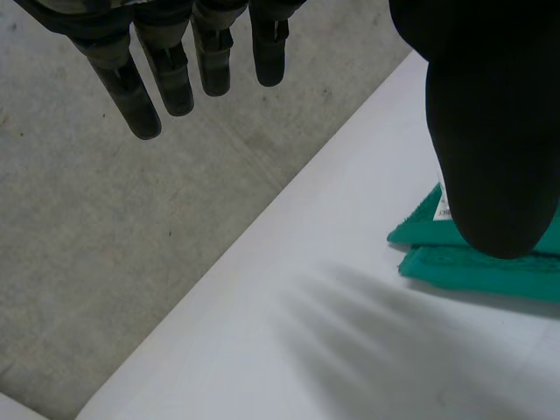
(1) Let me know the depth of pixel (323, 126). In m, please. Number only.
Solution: 0.718
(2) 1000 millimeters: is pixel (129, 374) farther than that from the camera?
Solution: no
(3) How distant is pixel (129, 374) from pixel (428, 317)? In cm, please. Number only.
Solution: 51.1
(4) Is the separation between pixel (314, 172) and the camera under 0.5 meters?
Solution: no
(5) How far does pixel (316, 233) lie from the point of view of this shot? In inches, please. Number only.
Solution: 16.9
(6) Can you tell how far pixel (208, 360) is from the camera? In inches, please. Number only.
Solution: 15.1
